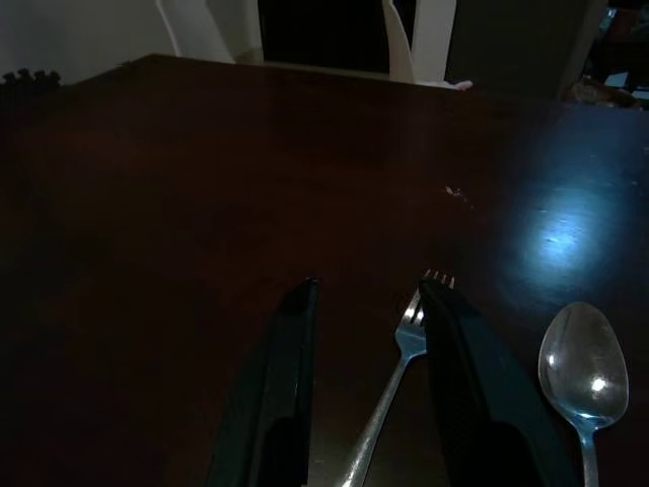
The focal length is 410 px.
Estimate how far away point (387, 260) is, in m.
0.30
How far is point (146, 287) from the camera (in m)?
0.28
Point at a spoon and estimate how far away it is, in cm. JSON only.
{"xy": [582, 369], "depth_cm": 21.5}
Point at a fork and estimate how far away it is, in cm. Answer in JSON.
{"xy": [409, 335], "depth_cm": 24.6}
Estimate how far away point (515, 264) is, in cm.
29.4
